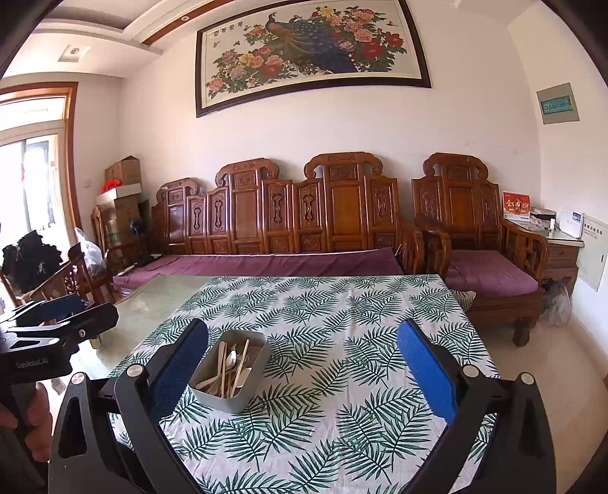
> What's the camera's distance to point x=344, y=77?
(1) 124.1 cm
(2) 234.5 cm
(1) 124.1 cm
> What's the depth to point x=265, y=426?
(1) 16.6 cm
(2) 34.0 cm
(2) 34.0 cm
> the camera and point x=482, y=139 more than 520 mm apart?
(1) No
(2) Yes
(2) Yes
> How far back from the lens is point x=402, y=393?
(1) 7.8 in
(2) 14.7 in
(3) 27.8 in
(2) 14.7 in
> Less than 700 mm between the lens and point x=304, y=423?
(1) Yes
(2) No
(1) Yes
